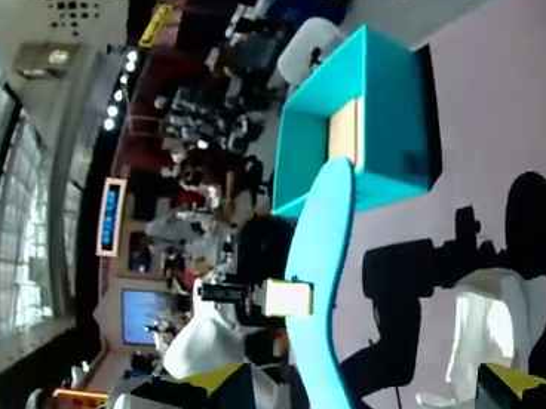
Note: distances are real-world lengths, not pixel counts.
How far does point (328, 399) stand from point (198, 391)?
6.01 inches

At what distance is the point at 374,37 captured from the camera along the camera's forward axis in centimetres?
49.2

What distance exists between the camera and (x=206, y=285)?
27.4 cm

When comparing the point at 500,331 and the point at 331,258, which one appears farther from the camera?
the point at 500,331

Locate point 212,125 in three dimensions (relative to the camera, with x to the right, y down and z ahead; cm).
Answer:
(-101.3, -127.3, 489.9)

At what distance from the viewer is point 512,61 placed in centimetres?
33.3

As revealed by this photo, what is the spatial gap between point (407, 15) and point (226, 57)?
3.662 metres

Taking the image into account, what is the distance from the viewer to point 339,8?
2.659m

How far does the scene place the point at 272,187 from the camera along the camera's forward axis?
3.237m

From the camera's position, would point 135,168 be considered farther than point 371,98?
Yes

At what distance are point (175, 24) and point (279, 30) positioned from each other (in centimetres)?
282.2

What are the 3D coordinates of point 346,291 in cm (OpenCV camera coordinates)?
(15.9, 19.2, 65.9)

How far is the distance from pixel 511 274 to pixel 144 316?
7223mm

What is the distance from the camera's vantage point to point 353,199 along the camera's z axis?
0.205 m

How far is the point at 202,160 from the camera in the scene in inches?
127.29

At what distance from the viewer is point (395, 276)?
1.688ft

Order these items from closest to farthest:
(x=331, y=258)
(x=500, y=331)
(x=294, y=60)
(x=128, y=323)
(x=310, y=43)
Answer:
(x=331, y=258), (x=500, y=331), (x=310, y=43), (x=294, y=60), (x=128, y=323)

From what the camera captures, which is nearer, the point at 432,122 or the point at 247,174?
the point at 432,122

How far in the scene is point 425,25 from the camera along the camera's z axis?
158.2 cm

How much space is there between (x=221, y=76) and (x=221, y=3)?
7.239ft

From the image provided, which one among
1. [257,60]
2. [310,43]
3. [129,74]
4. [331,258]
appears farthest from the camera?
[129,74]

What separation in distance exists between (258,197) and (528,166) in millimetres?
3000

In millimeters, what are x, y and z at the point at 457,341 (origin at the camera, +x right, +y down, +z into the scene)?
(198, 151, 276)
